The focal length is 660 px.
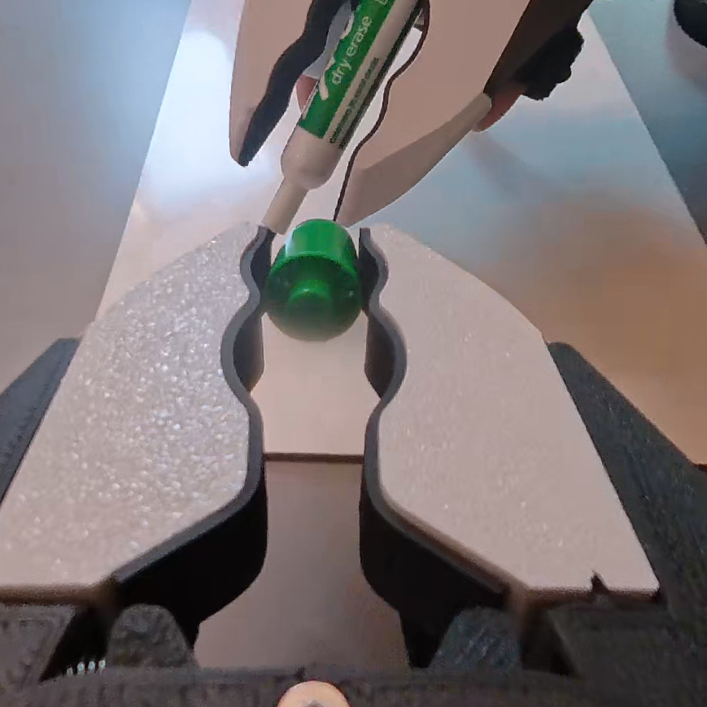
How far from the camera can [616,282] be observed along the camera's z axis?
25.1cm

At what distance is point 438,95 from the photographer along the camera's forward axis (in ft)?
0.571

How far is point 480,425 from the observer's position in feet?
0.276

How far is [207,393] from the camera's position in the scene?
0.283 ft

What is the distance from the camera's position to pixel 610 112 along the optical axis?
0.313m

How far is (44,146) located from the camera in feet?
0.920

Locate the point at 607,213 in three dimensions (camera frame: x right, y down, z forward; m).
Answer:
(0.104, -0.060, 0.272)

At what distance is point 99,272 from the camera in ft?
0.792

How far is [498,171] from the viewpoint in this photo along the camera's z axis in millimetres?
284

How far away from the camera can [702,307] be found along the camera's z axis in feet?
0.807
